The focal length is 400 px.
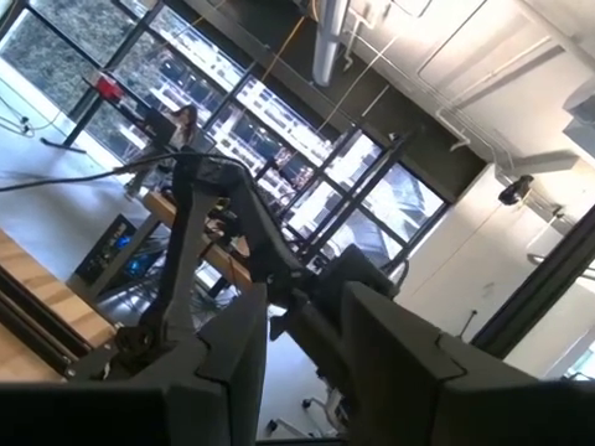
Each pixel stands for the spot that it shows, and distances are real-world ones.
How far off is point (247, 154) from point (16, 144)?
217.8 centimetres

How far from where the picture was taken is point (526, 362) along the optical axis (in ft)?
13.108

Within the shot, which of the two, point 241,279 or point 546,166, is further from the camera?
point 546,166

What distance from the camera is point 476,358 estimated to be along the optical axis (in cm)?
6.6

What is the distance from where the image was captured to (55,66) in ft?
14.312

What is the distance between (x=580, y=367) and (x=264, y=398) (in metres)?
3.339

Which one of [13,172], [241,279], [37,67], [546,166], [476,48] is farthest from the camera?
[37,67]

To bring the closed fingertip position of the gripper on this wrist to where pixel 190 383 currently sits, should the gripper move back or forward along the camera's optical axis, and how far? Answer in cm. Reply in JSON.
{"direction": "back", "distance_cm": 5.5}

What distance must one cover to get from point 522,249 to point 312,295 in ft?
14.775

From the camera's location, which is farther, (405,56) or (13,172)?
(405,56)

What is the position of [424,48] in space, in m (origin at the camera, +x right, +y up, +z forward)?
(1.180, 1.626, 3.826)

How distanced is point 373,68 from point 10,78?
4.096 meters

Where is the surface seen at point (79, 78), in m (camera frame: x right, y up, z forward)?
(-2.449, 1.625, 4.358)

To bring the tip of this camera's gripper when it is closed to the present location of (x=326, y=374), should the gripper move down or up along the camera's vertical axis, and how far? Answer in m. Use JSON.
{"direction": "down", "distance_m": 0.150}

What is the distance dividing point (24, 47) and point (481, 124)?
508.7 centimetres

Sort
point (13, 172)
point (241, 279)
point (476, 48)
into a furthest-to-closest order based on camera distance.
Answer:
point (476, 48)
point (13, 172)
point (241, 279)

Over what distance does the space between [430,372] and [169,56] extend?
4.945 meters

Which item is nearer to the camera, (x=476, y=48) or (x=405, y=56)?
(x=476, y=48)

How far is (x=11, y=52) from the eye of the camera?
14.305 ft

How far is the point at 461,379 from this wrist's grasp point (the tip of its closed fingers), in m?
0.055

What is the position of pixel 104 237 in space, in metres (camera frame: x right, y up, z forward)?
(-1.182, -0.088, 2.384)

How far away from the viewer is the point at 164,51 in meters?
4.395

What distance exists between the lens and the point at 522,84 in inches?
134.05

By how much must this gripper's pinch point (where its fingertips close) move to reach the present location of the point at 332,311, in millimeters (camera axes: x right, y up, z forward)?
(36, -81, 351)

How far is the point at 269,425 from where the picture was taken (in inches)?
101.64

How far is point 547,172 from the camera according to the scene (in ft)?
12.983

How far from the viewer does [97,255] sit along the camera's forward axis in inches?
93.66
